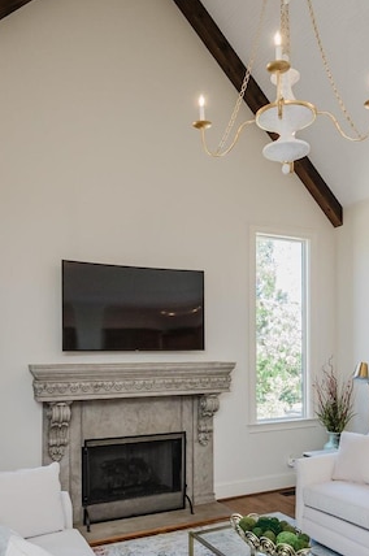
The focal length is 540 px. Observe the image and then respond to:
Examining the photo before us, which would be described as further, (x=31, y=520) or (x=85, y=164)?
(x=85, y=164)

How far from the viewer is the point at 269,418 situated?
5.46 metres

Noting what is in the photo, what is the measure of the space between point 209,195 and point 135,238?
91 cm

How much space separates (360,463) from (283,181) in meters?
3.13

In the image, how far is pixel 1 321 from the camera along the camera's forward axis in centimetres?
441

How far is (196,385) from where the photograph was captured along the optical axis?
492 centimetres

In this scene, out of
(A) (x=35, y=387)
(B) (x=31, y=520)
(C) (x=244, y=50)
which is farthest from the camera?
(C) (x=244, y=50)

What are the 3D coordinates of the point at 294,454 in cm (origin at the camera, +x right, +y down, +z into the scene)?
(118, 190, 548)

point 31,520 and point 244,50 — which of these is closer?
point 31,520

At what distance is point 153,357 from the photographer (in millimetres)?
4927

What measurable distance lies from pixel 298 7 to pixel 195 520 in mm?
4346

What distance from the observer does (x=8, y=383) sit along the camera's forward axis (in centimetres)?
436

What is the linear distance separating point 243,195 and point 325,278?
134cm

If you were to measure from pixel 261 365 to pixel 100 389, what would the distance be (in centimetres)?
180

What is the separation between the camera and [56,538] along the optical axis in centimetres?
291

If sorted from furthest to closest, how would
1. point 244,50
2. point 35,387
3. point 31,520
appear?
point 244,50 → point 35,387 → point 31,520

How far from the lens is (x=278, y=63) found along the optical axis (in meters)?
2.36

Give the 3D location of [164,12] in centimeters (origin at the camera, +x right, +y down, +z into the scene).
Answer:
(-16, -242, 541)

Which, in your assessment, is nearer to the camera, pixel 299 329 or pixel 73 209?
pixel 73 209

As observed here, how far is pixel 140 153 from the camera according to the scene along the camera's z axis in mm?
5119

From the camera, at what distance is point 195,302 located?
5.11 metres

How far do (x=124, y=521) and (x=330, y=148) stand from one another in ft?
13.5

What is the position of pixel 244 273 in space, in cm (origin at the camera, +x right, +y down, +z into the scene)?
(62, -1, 547)
